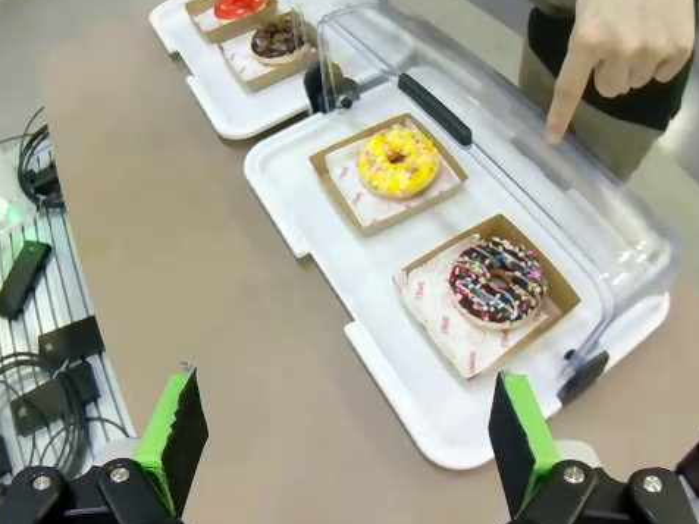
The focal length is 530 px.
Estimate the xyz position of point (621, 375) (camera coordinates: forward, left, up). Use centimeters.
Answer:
(47.5, -27.1, -11.3)

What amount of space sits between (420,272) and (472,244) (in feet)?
0.197

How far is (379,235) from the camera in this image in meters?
0.587

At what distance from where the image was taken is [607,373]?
478 mm

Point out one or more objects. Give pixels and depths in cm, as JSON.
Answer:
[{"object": "sprinkled donut", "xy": [497, 284], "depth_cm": 51.6}]

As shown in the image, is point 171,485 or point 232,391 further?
point 232,391

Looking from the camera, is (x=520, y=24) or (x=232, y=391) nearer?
(x=232, y=391)

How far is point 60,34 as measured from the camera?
2.605 metres

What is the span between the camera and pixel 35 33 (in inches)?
105.97

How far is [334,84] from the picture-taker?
2.080 ft

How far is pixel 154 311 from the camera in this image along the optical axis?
57.4 centimetres

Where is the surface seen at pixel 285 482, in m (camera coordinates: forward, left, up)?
(0.463, 0.057, -0.204)

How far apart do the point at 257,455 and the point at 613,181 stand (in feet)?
1.294

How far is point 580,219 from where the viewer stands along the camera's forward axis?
1.154ft

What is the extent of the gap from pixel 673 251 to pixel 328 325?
1.099 ft

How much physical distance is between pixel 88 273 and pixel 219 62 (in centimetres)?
39.4

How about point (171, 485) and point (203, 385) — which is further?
point (203, 385)

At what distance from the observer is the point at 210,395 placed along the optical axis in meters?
0.516
